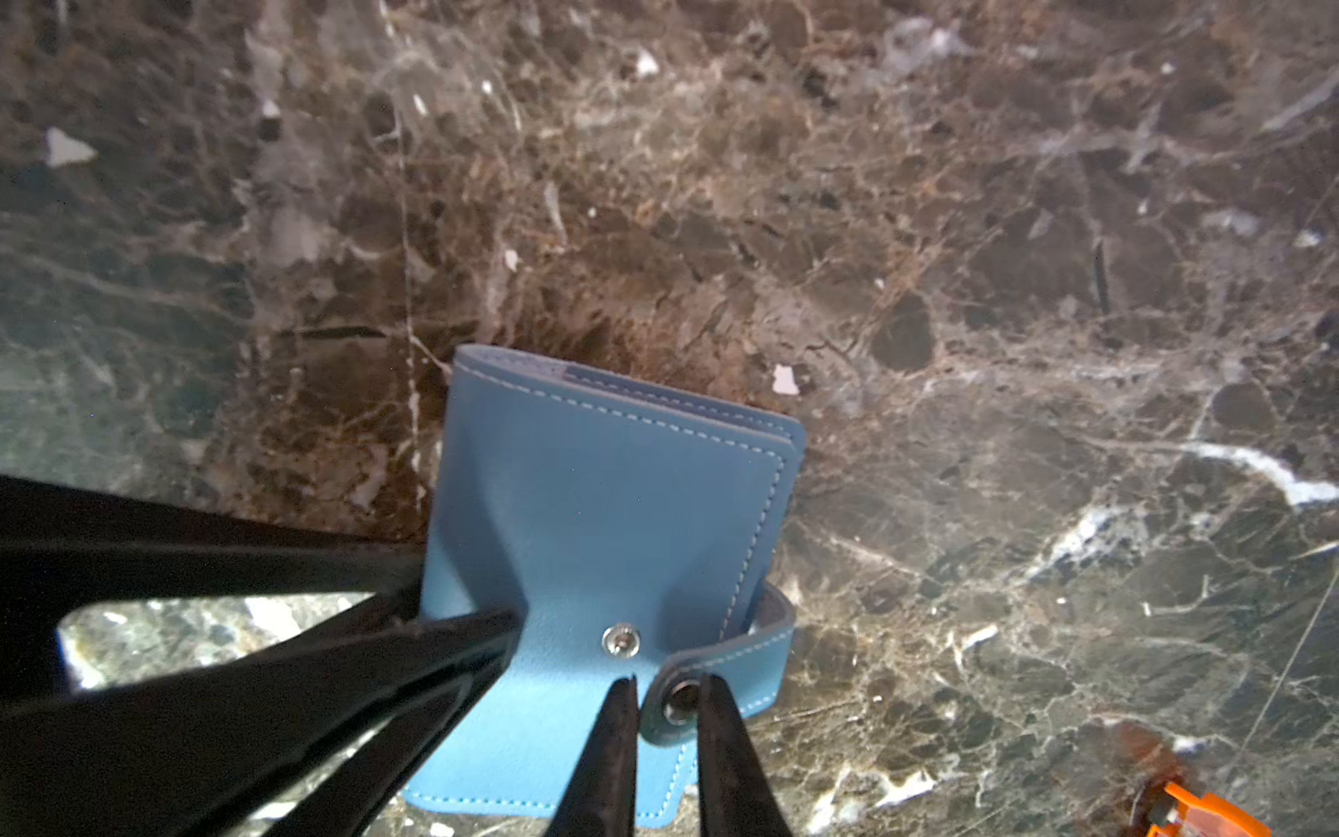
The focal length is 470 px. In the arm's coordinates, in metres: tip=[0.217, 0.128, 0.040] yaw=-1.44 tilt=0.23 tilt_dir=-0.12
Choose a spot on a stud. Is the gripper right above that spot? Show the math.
Stud: pixel (621, 642)
Going straight down, the gripper lands at: (658, 702)
Error right in the image ≈ -0.008 m
Error up in the image ≈ 0.003 m
Image right, in the arm's axes = (cos(yaw), sin(yaw)) = (cos(-1.44), sin(-1.44)) = (0.130, -0.991)
Image up, in the arm's axes = (-sin(yaw), cos(yaw)) = (0.991, 0.130)
Move = error right × image right + error up × image up = -0.008 × (0.130, -0.991) + 0.003 × (0.991, 0.130) = (0.002, 0.008) m
Target = tip + move = (0.217, 0.128) + (0.002, 0.008) = (0.219, 0.136) m
Distance to move = √(0.002² + 0.008²) = 0.008 m
Lined up (within 0.02 m)? 0.008 < 0.02, so yes
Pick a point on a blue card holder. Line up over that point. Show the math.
Blue card holder: pixel (607, 501)
Going straight down, the gripper lands at: (658, 702)
Error right in the image ≈ -0.009 m
Error up in the image ≈ 0.036 m
Image right, in the arm's axes = (cos(yaw), sin(yaw)) = (cos(-1.44), sin(-1.44)) = (0.130, -0.991)
Image up, in the arm's axes = (-sin(yaw), cos(yaw)) = (0.991, 0.130)
Move = error right × image right + error up × image up = -0.009 × (0.130, -0.991) + 0.036 × (0.991, 0.130) = (0.035, 0.014) m
Target = tip + move = (0.217, 0.128) + (0.035, 0.014) = (0.252, 0.142) m
Distance to move = √(0.035² + 0.014²) = 0.038 m
Lined up already (within 0.02 m)? 0.038 ≥ 0.02, so no
